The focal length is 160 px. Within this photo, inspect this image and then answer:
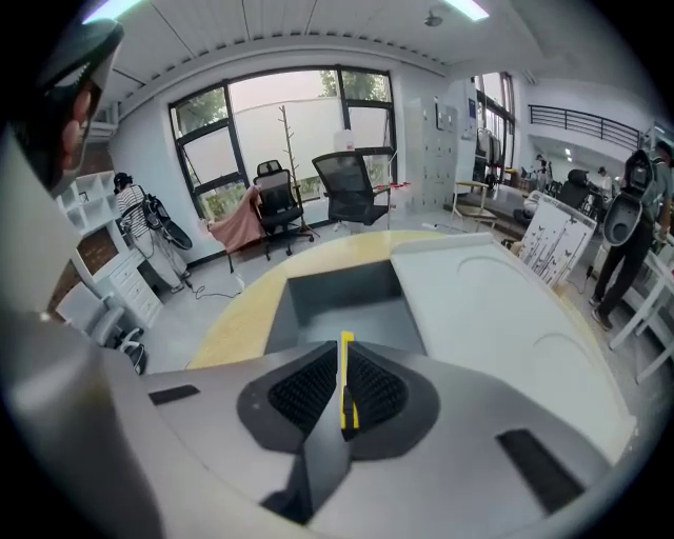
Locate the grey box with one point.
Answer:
[342, 300]

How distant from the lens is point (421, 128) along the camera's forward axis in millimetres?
1775

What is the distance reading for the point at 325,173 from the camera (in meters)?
1.214

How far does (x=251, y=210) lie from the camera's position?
5.331 feet

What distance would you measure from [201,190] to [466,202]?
15.025ft

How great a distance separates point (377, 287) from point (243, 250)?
8.531ft

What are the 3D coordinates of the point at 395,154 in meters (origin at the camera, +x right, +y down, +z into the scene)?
(1.045, -2.104, 2.561)

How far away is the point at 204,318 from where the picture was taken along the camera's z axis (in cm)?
118.8

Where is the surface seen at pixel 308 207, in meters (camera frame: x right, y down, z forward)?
(-0.516, -0.917, 2.429)

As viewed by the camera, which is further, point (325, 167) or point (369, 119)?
point (369, 119)

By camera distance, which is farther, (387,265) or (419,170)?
(419,170)

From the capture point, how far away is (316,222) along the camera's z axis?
2.578m

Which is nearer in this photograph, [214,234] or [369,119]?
[214,234]

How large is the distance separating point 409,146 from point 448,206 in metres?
1.294

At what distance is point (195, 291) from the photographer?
1552 millimetres

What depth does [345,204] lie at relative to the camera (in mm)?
1384

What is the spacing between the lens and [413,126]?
190.4 cm

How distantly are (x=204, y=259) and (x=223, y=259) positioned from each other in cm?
41.2
